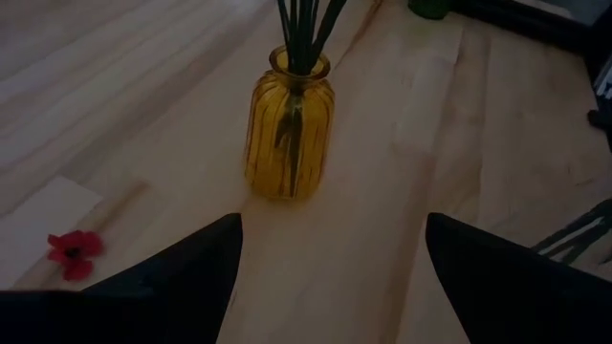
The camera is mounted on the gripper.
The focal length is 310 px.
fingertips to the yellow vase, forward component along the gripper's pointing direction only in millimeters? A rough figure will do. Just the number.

104

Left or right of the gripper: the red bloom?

left

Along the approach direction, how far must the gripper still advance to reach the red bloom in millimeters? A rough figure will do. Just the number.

80

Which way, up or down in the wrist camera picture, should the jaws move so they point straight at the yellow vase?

up

